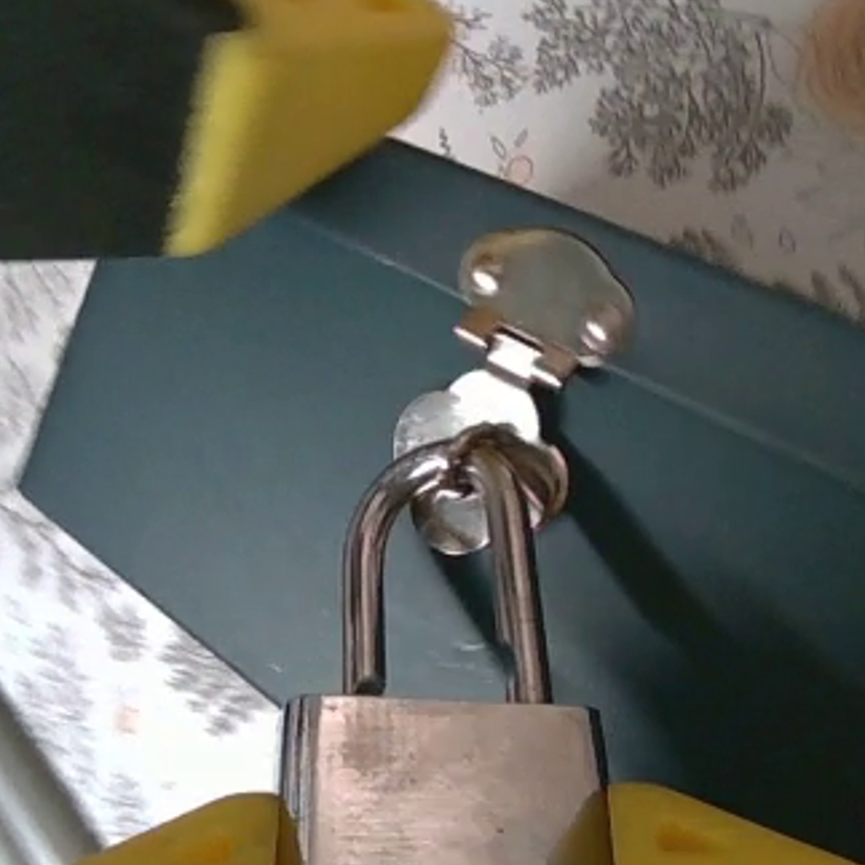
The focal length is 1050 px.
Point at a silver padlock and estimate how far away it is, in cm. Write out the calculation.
Position in the image: (451, 820)
Endpoints: (286, 744), (595, 716)
Size in the image = sqrt((595 - 286)^2 + (744 - 716)^2) = 310 px
Actual size: about 2.7 cm
Depth = focal length * actual size / size in the image = 1050 * 2.7 / 310 = 9.1 cm
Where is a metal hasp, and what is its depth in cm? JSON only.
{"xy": [553, 311], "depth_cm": 11.9}
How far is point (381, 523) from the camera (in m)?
0.12
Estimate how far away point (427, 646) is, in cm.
13.2
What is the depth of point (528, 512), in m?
0.11
